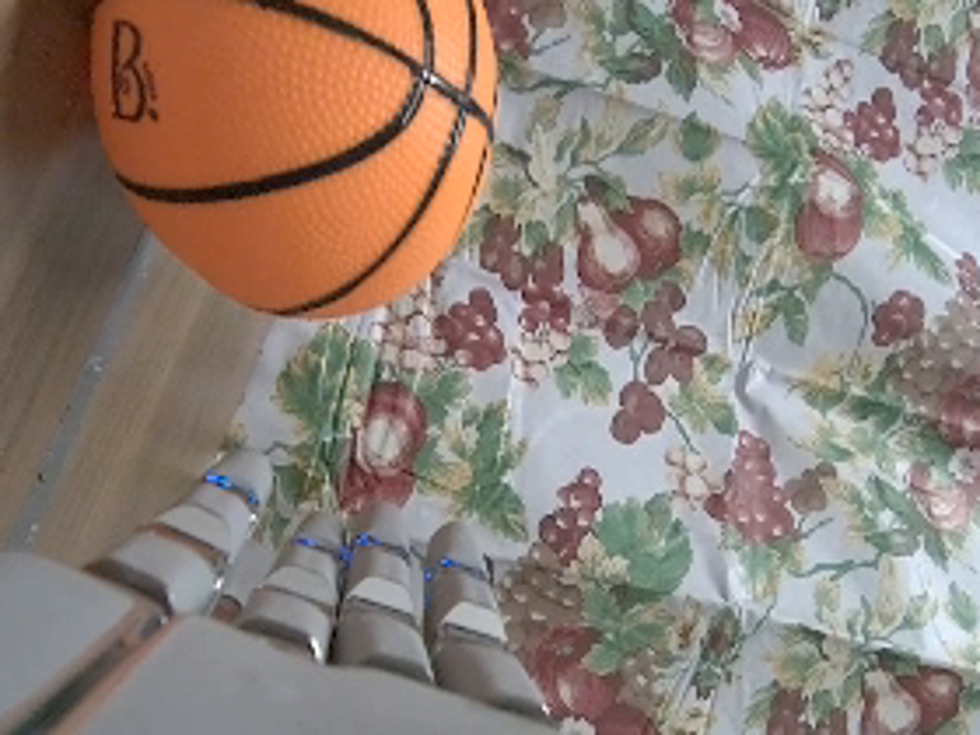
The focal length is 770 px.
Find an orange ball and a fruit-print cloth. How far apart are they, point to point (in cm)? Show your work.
Orange ball: pixel (292, 22), depth ≈ 17.6 cm
Fruit-print cloth: pixel (820, 365), depth ≈ 64.8 cm
Gap across the image ≈ 30.7 cm
Depth gap = 64.8 − 17.6 = 47.2 cm
Straight-line distance = √(gap across the image² + depth gap²) = √(30.7² + 47.2²) = 56.3 cm
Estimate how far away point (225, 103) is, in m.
0.18
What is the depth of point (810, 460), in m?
0.64
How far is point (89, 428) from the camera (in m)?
0.30
